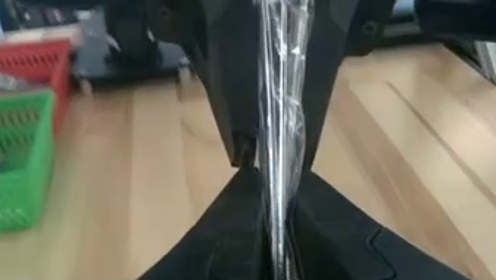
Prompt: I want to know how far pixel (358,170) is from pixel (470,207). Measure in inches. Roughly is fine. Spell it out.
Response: Three inches.

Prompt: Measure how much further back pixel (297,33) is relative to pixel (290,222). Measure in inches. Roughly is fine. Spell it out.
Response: One inch.

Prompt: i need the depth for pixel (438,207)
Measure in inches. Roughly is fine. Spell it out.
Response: Fourteen inches.

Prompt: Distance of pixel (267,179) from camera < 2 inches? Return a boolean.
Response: False

